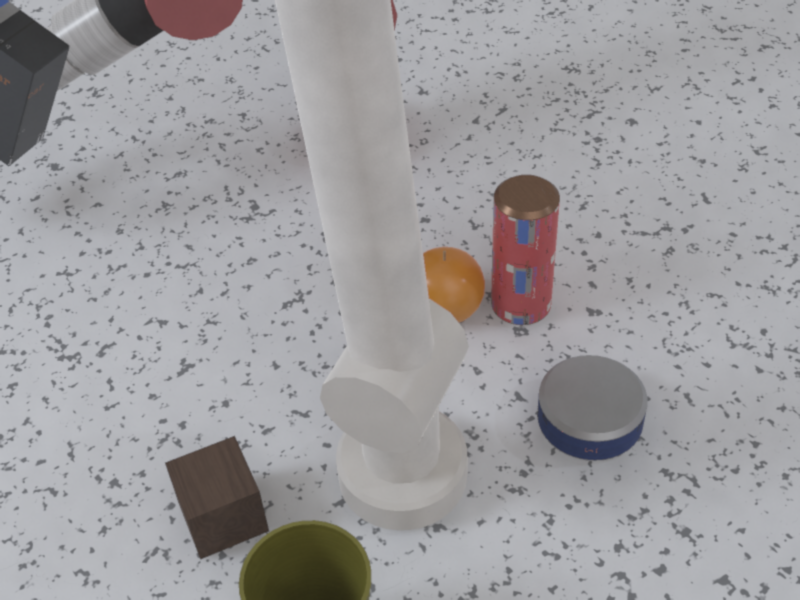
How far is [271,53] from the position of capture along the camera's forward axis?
128.2cm

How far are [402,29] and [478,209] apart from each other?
0.314 metres

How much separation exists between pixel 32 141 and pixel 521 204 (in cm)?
37.0

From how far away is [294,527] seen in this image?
2.435 ft

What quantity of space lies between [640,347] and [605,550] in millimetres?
201

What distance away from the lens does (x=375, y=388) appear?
74.3 cm

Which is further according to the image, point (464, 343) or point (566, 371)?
point (566, 371)

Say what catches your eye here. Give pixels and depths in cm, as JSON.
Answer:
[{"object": "cube", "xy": [218, 497], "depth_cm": 82.0}]

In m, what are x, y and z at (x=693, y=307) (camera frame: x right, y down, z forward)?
(0.257, 0.007, 0.997)

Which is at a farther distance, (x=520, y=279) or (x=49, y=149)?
(x=49, y=149)

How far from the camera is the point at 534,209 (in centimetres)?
89.5

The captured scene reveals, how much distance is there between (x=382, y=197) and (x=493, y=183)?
19.15 inches

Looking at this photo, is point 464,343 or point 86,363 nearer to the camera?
point 464,343

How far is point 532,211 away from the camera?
2.933ft

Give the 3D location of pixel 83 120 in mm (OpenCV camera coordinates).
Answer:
(-338, -192, 1214)

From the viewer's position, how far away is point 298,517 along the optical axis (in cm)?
87.0

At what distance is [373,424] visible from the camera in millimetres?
775

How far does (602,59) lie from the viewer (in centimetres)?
124.8
